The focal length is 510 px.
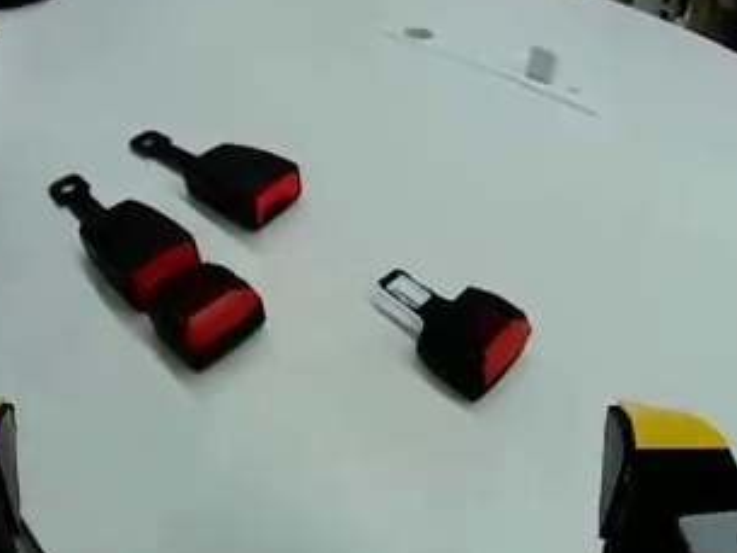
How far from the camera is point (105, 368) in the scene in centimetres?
25.5

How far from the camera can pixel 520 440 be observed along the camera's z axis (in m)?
0.259

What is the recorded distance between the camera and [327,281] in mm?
326

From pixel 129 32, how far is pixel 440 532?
0.700 m

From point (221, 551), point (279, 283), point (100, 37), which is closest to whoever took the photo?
point (221, 551)

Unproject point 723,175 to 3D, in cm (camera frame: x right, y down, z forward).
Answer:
(44.5, -10.1, 51.3)

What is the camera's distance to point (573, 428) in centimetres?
26.6

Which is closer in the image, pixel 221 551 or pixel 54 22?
pixel 221 551

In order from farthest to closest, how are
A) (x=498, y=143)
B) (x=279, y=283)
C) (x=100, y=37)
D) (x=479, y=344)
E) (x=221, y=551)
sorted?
(x=100, y=37), (x=498, y=143), (x=279, y=283), (x=479, y=344), (x=221, y=551)

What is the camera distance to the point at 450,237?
0.371 meters

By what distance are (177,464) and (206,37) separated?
57.2cm

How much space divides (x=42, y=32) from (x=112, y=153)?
43.1 cm

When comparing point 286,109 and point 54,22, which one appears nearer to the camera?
point 286,109

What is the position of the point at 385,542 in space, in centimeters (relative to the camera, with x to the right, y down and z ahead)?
(1.2, 12.3, 21.4)

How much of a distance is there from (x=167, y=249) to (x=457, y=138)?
0.307 m

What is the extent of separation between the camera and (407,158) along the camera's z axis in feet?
1.445

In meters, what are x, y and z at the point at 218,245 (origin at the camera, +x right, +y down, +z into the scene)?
(-0.101, -0.020, 0.337)

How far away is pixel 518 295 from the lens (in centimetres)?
33.6

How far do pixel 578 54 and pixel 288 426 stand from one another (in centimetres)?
74.1

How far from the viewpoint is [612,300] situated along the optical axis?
0.341m

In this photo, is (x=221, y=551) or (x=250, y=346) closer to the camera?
(x=221, y=551)

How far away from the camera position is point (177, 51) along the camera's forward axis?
562 mm

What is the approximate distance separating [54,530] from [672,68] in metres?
1.048
